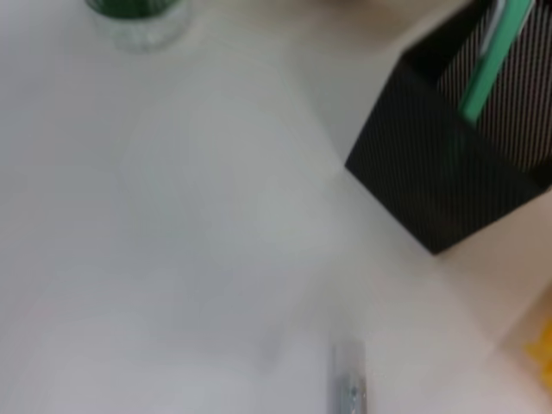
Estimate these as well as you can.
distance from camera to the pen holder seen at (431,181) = 8.9 in.
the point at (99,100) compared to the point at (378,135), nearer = The point at (378,135).
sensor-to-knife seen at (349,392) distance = 10.1 in.
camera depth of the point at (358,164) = 10.6 in.
